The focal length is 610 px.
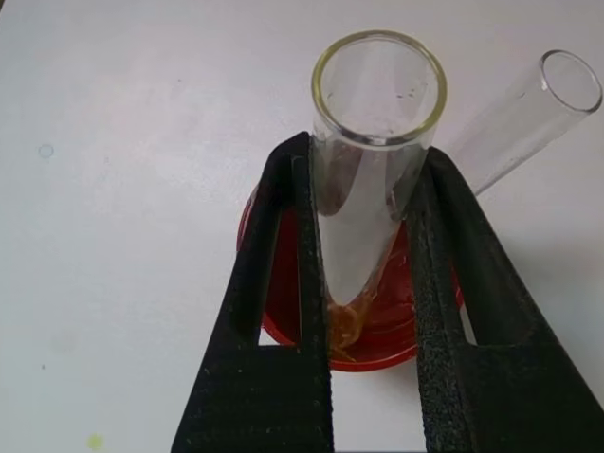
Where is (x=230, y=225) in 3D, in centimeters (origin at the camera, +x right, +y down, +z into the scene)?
(-3.7, -0.1, 31.9)

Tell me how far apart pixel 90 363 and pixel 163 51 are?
0.564ft

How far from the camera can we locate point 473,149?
6.90 inches

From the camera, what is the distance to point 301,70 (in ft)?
1.049

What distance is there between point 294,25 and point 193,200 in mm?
108

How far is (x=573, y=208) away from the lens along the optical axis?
0.290 m

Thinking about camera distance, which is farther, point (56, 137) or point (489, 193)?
point (56, 137)

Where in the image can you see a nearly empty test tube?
[369, 163]

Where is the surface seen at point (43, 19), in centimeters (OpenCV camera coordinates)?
(-15.3, -12.2, 35.1)

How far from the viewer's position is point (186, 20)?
0.335 m

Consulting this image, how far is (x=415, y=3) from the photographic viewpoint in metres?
0.312

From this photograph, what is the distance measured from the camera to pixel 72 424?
32.3 centimetres

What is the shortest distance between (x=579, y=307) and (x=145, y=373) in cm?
21.4

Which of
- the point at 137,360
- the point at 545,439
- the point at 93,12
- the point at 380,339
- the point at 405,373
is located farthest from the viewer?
the point at 93,12

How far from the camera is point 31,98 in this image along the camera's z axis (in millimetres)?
348

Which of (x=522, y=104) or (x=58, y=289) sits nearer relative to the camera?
(x=522, y=104)

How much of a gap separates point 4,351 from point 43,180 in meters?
0.094

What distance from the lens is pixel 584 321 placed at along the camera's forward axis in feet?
0.932
